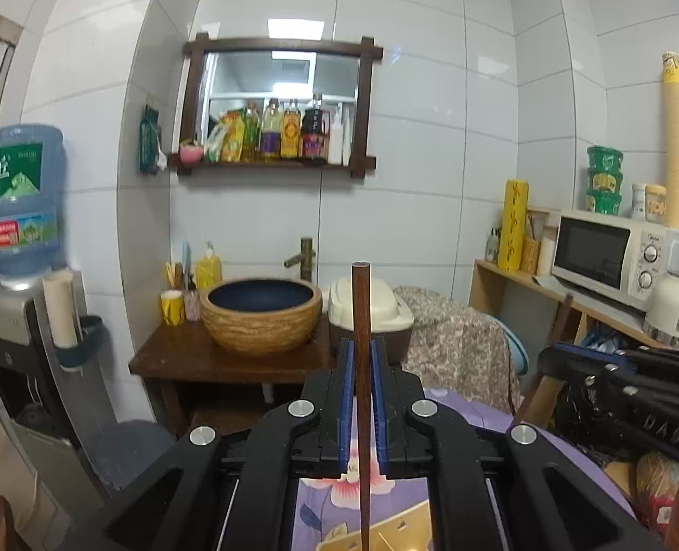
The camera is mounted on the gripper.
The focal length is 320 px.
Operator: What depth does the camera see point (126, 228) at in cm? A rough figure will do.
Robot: 76 centimeters
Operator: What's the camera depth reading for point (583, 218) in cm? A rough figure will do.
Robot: 80 centimeters
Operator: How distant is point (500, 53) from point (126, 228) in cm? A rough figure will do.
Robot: 167 centimeters
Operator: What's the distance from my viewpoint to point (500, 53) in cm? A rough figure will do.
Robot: 109 centimeters
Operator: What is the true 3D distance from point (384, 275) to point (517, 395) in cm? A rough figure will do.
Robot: 71 centimeters
